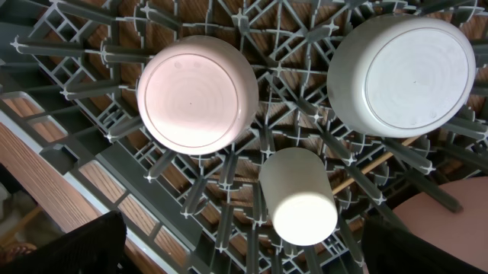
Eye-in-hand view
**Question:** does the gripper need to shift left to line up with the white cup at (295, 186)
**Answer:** No

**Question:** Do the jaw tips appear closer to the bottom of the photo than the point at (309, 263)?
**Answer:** No

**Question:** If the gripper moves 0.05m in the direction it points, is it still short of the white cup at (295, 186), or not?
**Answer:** Yes

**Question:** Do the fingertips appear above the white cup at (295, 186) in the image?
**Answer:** No

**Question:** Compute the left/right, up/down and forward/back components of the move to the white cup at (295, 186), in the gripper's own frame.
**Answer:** Right by 0.045m, then down by 0.061m, then forward by 0.105m

